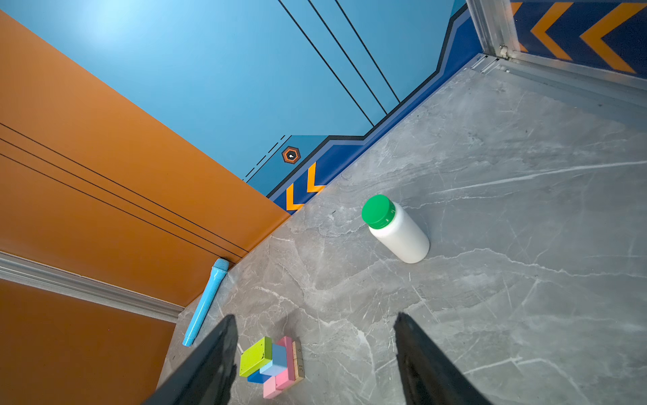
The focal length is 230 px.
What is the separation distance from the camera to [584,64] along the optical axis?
13.60 inches

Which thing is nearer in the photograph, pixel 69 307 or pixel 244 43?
pixel 244 43

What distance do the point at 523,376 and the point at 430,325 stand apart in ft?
0.28

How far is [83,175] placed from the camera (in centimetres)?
52.3

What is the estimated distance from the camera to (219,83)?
450mm

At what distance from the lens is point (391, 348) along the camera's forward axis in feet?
0.95

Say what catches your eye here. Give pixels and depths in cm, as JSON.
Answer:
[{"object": "lime-green bar", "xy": [255, 356], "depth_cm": 34.4}, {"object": "tan bar", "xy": [298, 361], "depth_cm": 36.5}]

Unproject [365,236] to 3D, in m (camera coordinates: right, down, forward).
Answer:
(0.089, 0.068, 0.413)

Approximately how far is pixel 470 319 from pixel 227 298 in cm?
59.7

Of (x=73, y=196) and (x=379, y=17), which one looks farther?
(x=73, y=196)

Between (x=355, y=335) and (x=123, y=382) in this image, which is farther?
(x=123, y=382)

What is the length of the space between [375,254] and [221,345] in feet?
1.08

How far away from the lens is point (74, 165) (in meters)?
0.51

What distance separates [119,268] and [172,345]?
28.8 centimetres

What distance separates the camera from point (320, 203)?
1.847 feet

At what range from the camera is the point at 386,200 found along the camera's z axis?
0.909 feet

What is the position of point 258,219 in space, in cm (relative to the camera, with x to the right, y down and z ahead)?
(-17.0, 6.4, 66.7)

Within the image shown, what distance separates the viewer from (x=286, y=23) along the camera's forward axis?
40.9 cm
